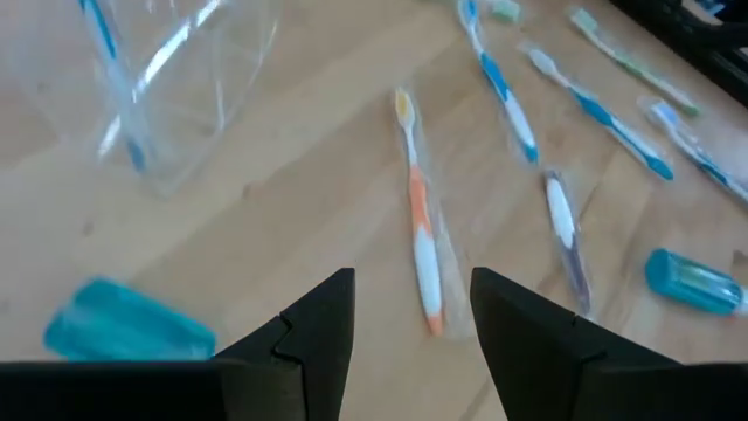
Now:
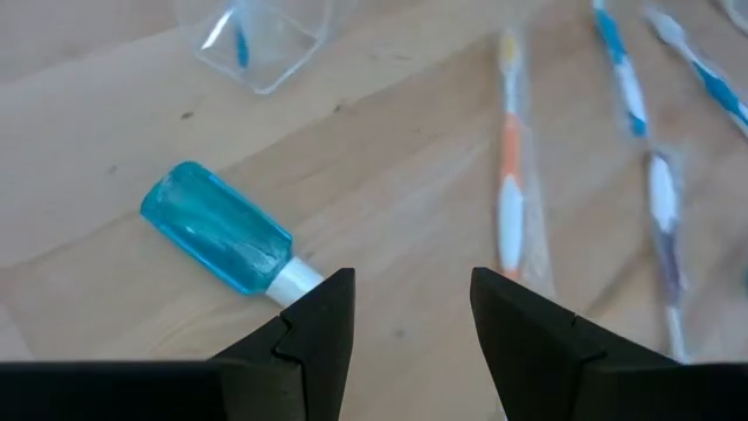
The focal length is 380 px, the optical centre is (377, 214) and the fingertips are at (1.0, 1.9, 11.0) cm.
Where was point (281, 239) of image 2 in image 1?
[202, 342]
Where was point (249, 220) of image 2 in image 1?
[165, 328]
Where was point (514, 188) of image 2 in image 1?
[426, 237]
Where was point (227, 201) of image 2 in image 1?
[139, 313]
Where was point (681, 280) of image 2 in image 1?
[589, 291]
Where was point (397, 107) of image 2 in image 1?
[305, 178]
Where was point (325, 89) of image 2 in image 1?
[230, 173]
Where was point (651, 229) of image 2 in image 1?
[557, 248]
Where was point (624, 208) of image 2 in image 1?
[532, 233]
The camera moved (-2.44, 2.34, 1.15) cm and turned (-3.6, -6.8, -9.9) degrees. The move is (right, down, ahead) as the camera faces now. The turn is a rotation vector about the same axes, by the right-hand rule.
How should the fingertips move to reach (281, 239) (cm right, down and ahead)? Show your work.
Same point in image 1: (202, 342)
Lens distortion: small
Corrected for the turn = (202, 342) rotated by (3.6, 6.8, 9.9) degrees = (240, 285)
Parallax in y = 285 - 239 = 46 px
Pixels from centre = 285 - 214 = 71 px
Depth = (focal length * move down - pixels from centre * move ahead) / parallax = (380 * 2.34 - 71 * 1.15) / 46 = (889.2 - 81.65) / 46 = 807.55 / 46 = 17.6 cm
Right of the camera = (x - centre x) * depth / focal length = (281 - 377) * 17.6 / 380 = -4.4 cm
Down from the camera = (y - centre y) * depth / focal length = (239 - 214) * 17.6 / 380 = 1.2 cm
From the fingertips = (right, down, depth) - fingertips = (-4.4, 1.2, 17.6) - (1.0, 1.9, 11.0) = (-5.4, -0.7, 6.6) cm
Between the fingers? no
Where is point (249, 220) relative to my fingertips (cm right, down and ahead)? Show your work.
Same point in image 1: (165, 328)
Lens distortion: small
Corrected for the turn = (165, 328) rotated by (3.6, 6.8, 9.9) degrees = (210, 265)
Parallax in y = 265 - 220 = 45 px
Pixels from centre = 265 - 214 = 51 px
Depth = (focal length * move down - pixels from centre * move ahead) / parallax = (380 * 2.34 - 51 * 1.15) / 45 = (889.2 - 58.65) / 45 = 830.55 / 45 = 18.5 cm
Right of the camera = (x - centre x) * depth / focal length = (249 - 377) * 18.5 / 380 = -6.2 cm
Down from the camera = (y - centre y) * depth / focal length = (220 - 214) * 18.5 / 380 = 0.3 cm
From the fingertips = (right, down, depth) - fingertips = (-6.2, 0.3, 18.5) - (1.0, 1.9, 11.0) = (-7.2, -1.6, 7.5) cm
Between the fingers? no
